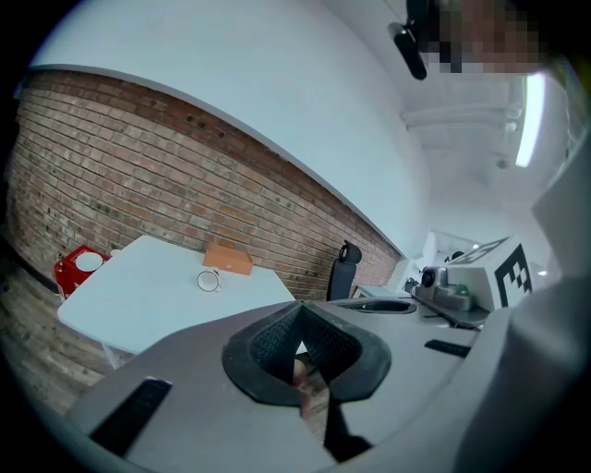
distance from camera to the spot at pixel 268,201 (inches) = 31
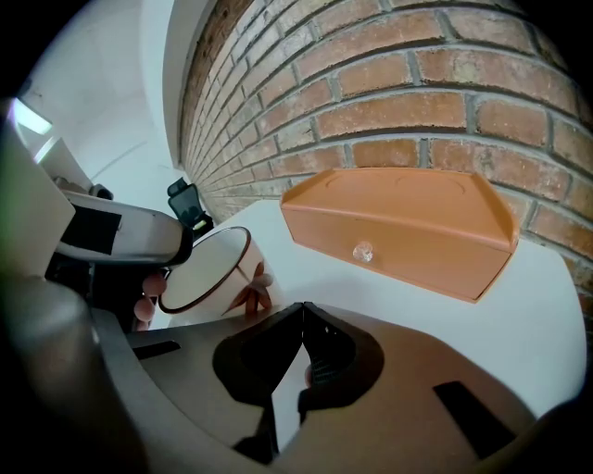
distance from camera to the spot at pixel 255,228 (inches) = 13
